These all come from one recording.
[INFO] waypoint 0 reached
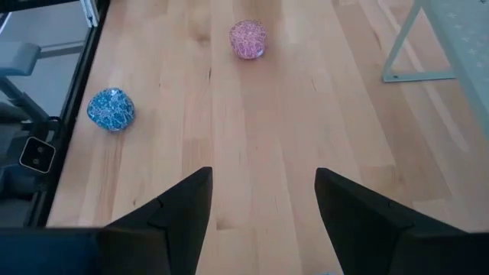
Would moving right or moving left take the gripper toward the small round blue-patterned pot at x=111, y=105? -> left
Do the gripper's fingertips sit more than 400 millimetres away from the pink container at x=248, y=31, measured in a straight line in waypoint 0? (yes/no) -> No.
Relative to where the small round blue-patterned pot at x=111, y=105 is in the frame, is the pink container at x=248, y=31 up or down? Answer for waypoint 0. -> up
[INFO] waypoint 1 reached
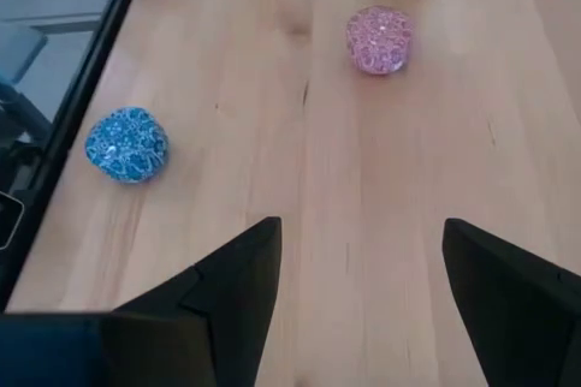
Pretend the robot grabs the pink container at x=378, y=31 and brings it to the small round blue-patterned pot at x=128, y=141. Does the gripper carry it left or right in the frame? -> left
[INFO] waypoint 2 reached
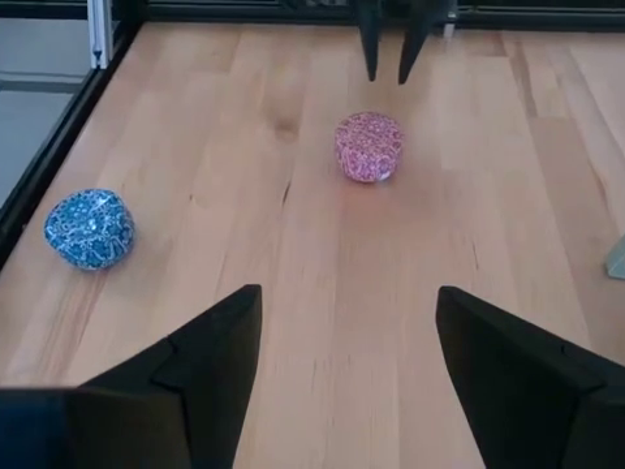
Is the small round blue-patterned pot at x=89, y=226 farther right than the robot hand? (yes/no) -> No.
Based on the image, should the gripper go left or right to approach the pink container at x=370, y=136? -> right
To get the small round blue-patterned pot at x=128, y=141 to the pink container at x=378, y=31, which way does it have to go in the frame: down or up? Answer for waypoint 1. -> up
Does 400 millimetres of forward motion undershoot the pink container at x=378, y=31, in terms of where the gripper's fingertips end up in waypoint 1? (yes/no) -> No.
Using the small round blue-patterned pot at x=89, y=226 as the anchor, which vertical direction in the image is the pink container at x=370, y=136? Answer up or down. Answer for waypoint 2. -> up
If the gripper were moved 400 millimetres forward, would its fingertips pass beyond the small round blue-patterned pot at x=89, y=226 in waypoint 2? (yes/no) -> Yes.
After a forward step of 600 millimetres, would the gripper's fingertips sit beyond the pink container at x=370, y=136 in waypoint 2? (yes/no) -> Yes.
